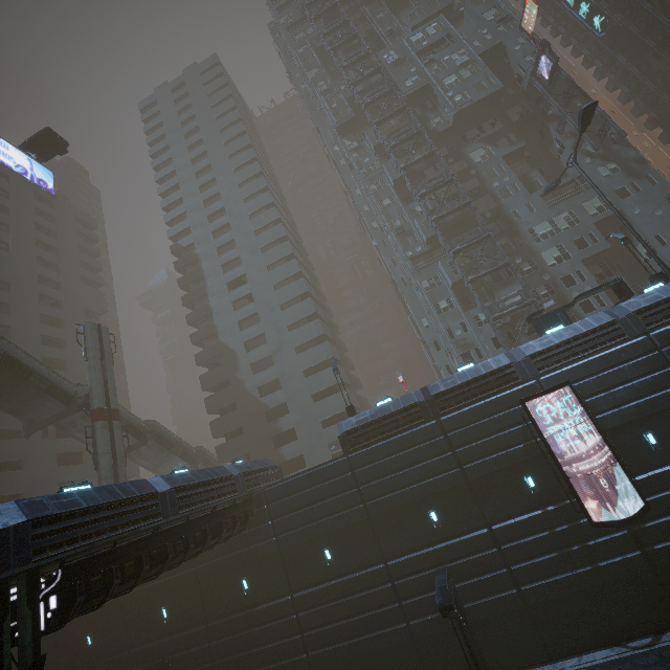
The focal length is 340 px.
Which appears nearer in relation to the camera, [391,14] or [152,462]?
[152,462]

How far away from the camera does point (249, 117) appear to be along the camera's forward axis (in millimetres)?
63531

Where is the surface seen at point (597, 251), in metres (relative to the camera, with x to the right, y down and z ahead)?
(25.81, -8.19, 32.97)

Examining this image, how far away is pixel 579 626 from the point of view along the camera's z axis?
15891 millimetres

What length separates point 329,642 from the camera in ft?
60.4

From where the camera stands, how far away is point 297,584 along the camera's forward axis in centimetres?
1980

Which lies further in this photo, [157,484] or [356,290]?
[356,290]

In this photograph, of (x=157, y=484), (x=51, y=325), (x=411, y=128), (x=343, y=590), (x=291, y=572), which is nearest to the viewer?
(x=157, y=484)

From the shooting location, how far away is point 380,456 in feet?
66.1

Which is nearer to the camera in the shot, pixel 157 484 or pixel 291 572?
pixel 157 484

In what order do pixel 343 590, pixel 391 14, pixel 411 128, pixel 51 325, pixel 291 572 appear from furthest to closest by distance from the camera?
1. pixel 391 14
2. pixel 51 325
3. pixel 411 128
4. pixel 291 572
5. pixel 343 590

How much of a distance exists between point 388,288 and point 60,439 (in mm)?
56379

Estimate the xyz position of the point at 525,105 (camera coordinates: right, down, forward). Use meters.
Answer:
(22.39, -27.07, 39.47)

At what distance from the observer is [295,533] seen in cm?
2038

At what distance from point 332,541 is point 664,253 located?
38.5 meters

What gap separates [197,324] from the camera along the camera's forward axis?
147ft

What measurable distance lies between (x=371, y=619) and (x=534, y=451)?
12.7 metres

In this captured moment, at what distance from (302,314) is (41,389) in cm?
2452

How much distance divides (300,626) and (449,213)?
36.8 meters

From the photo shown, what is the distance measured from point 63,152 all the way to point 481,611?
45.7 meters

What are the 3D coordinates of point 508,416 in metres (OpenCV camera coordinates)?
(9.73, 4.56, 18.81)

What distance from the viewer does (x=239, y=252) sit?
45.4 meters

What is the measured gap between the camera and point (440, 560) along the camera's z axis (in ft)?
58.9
